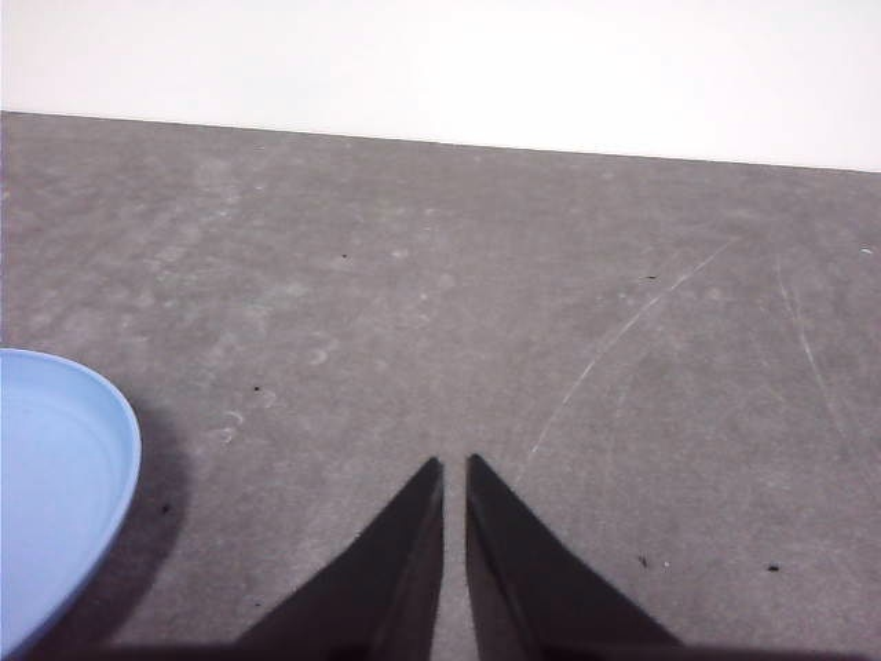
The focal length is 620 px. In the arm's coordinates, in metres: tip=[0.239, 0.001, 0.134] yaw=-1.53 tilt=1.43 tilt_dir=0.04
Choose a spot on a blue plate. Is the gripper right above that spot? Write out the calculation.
Blue plate: pixel (54, 482)
Spot straight below the gripper: below the picture
Offset right in the picture ~ -0.168 m
Offset up in the picture ~ 0.105 m
Picture right, in the arm's axes = (cos(yaw), sin(yaw)) = (cos(-1.53), sin(-1.53)) = (0.041, -0.999)
Picture up, in the arm's axes = (-sin(yaw), cos(yaw)) = (0.999, 0.041)
Move = offset right * picture right + offset up * picture up = -0.168 * (0.041, -0.999) + 0.105 * (0.999, 0.041) = (0.098, 0.172) m
New position = tip + move = (0.239, 0.001) + (0.098, 0.172) = (0.337, 0.173) m
Distance to move = sqrt(0.098**2 + 0.172**2) = 0.198 m
Lined up (within 0.02 m)? 0.198 >= 0.02, so no
